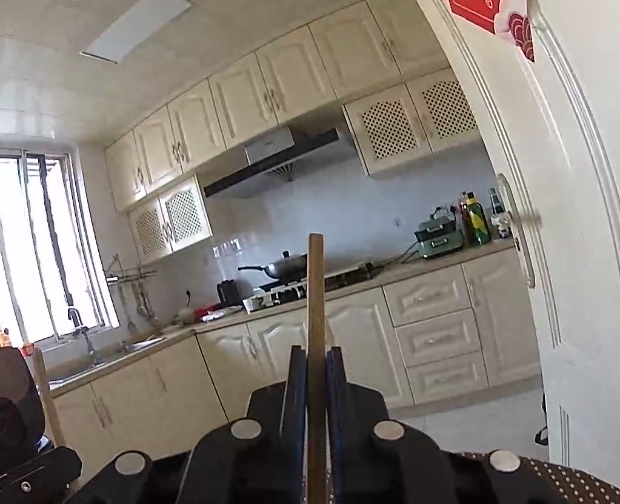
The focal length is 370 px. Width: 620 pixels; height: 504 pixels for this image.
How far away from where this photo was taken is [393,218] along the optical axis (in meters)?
2.209

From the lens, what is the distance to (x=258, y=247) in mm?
2526

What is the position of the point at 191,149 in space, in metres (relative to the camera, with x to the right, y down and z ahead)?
(-0.754, -0.654, 2.250)

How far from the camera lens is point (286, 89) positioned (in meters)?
1.984

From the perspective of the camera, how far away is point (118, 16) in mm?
1335

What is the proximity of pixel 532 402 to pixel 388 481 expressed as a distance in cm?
181.7

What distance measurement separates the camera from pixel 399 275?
1.732 m

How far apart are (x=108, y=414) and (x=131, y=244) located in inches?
58.10

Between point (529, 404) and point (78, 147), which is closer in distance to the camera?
point (529, 404)

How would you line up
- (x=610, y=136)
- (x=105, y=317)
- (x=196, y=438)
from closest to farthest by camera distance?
1. (x=610, y=136)
2. (x=196, y=438)
3. (x=105, y=317)

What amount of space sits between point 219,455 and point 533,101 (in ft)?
1.864

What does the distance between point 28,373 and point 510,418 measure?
5.867 ft

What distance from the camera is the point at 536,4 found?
0.303 metres

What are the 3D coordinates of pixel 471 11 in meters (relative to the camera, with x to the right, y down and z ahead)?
(0.270, -0.408, 0.498)

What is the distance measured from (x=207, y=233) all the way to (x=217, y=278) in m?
0.424

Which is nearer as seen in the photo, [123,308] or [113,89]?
[113,89]

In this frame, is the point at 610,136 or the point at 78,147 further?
the point at 78,147

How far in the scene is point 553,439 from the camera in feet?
2.303

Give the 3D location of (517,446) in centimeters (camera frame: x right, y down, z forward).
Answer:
(82.0, 76.4, 117.7)

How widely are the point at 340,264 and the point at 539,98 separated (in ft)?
6.386

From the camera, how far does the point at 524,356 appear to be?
154.5 centimetres

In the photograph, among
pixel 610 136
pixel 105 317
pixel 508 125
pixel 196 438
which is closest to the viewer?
pixel 610 136

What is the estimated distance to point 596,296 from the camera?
1.358ft
